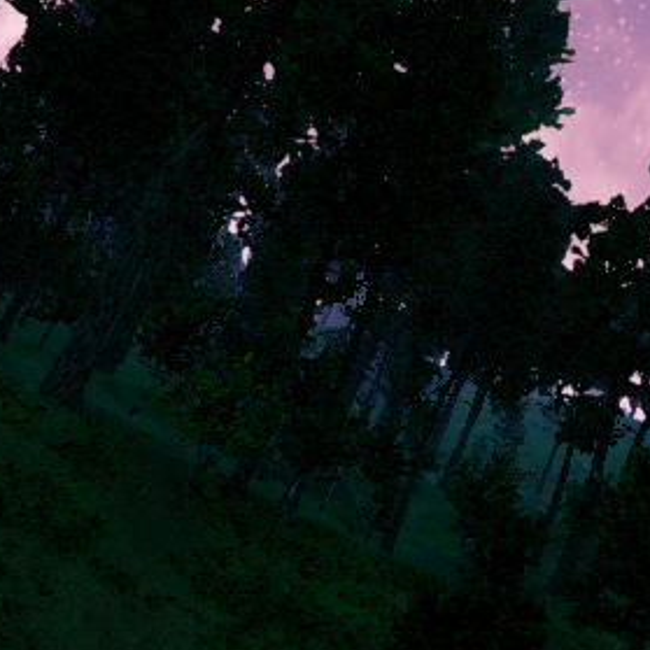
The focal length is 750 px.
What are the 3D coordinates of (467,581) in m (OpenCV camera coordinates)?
(2.80, 5.00, 14.31)

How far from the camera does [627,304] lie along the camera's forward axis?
50.8m

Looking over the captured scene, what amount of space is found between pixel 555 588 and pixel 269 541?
2362 cm

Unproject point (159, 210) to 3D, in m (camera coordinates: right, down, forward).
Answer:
(-7.21, -5.03, 33.61)

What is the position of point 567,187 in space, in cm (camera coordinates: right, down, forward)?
(2212, -1245, 6646)

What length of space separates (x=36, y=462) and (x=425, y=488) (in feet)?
139

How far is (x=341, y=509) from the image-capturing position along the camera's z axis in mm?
53485

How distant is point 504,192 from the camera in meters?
65.4

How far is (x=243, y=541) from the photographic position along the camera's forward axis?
84.5 feet

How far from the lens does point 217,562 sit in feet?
79.7

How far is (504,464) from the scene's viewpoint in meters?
43.1

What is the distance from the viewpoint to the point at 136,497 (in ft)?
82.7

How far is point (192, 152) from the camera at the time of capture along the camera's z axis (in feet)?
112

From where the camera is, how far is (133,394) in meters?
50.5
